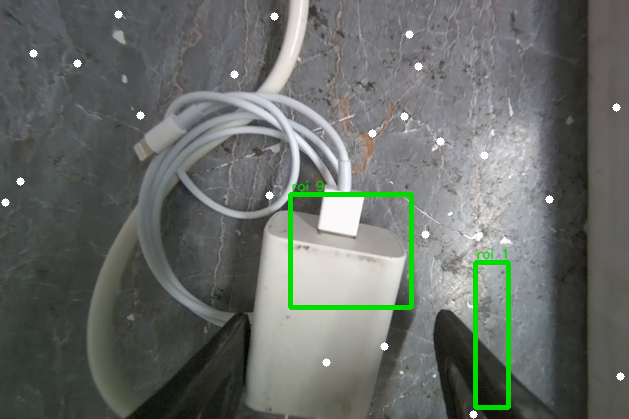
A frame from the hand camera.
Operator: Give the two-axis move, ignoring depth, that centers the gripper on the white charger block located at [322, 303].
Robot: Left by 0.2 in / up by 0.8 in
